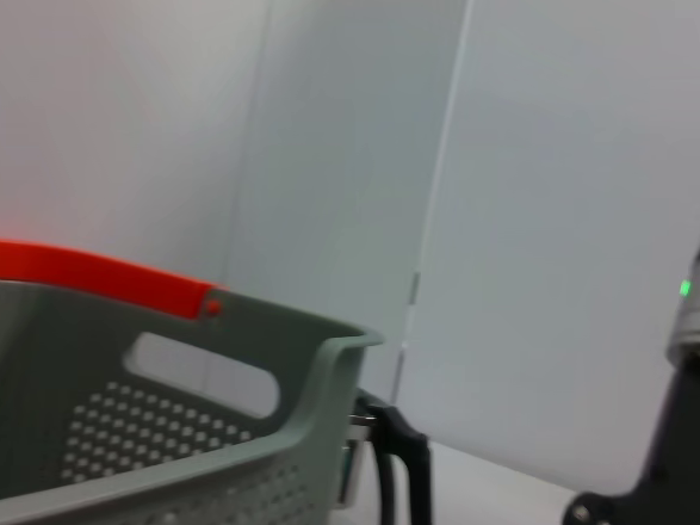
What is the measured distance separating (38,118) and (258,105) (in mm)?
203

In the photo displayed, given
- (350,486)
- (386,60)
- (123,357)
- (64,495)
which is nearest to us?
(64,495)

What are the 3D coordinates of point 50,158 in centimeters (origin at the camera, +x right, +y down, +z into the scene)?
(-18.7, -6.5, 45.3)

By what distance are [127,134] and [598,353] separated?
0.590 meters

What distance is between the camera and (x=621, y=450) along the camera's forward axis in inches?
32.82

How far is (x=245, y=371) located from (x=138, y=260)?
17.9 cm

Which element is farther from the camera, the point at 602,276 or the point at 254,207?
the point at 602,276

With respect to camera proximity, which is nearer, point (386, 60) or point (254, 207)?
point (254, 207)

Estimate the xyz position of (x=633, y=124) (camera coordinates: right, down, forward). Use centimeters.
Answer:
(31.8, -15.5, 82.8)

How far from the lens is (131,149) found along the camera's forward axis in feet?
1.655

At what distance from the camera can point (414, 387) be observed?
93.5 centimetres

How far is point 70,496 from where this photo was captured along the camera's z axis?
189 mm

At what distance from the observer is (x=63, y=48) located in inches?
17.54

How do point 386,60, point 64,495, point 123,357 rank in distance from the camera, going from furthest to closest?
point 386,60, point 123,357, point 64,495

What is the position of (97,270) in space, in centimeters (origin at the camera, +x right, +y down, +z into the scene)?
(-15.6, 0.5, 44.8)

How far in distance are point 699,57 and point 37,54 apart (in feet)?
2.240

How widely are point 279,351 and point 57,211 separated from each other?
18.6cm

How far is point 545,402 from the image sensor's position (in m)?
0.869

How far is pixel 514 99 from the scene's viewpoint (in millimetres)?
879

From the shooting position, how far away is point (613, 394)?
838 mm

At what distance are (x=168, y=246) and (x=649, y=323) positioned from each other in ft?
1.801

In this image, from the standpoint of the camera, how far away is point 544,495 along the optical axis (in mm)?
798
